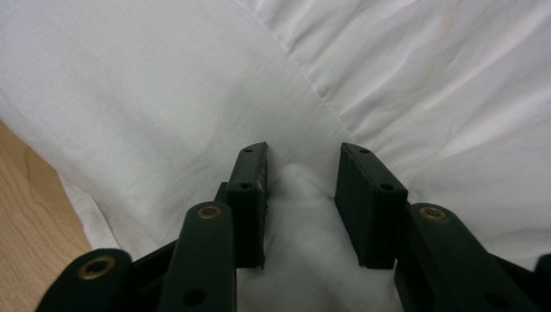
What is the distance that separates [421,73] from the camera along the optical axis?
144 millimetres

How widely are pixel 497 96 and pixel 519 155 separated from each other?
3.0 cm

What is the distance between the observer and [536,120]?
130 millimetres

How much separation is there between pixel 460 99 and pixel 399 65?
0.112 ft

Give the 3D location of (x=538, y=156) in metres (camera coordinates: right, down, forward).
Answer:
(0.118, 0.000, 0.125)

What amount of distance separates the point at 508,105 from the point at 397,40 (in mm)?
62

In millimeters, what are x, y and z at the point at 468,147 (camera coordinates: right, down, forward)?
(91, -4, 131)

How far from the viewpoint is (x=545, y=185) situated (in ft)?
0.40

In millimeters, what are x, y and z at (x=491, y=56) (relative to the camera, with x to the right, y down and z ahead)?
(113, -52, 145)

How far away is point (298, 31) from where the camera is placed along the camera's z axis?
0.15 metres

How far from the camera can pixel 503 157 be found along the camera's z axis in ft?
0.42

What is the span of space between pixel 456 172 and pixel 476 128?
25mm

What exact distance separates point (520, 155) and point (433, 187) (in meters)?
0.04

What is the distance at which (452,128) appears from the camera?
13.5 centimetres

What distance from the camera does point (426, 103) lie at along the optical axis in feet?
0.46

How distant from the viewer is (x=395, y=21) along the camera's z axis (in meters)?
0.15

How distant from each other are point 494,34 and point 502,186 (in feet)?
0.27

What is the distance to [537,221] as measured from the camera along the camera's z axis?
10.1 cm
